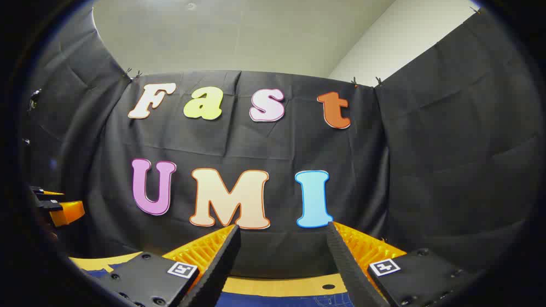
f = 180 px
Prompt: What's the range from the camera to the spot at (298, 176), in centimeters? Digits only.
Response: 76.1

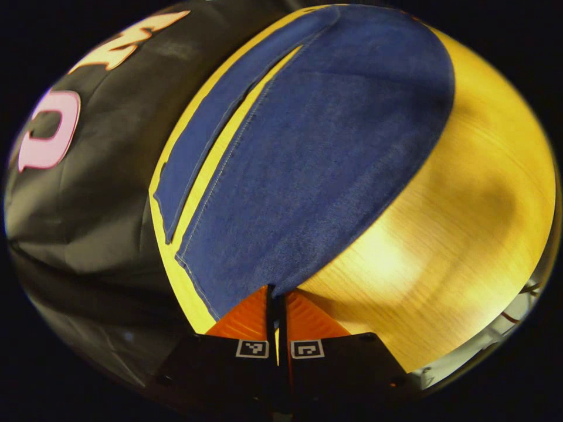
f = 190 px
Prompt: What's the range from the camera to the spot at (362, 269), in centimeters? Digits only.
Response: 10.3

